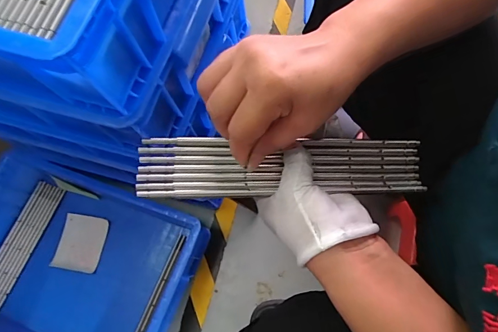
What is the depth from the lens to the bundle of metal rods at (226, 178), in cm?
31.3
